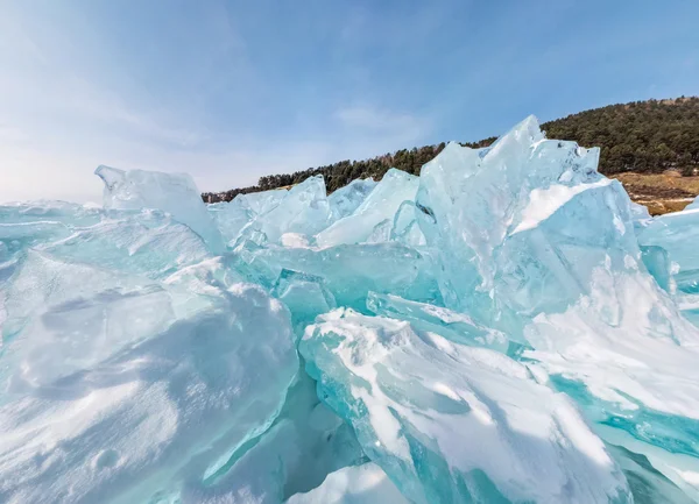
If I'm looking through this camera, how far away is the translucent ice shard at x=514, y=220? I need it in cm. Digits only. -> 160.7
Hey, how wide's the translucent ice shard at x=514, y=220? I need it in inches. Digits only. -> 35.9
